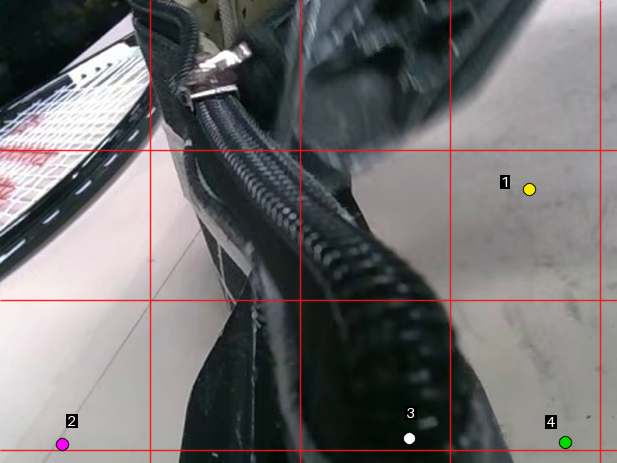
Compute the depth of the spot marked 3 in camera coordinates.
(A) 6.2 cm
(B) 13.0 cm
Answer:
(A)
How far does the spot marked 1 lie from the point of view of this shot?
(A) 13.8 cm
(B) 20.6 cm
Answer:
(B)
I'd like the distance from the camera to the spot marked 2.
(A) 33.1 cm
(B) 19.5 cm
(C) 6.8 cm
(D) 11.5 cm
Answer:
(B)
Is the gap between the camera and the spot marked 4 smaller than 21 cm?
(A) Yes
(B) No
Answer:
(A)
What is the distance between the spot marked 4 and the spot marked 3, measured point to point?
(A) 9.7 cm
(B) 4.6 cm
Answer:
(A)
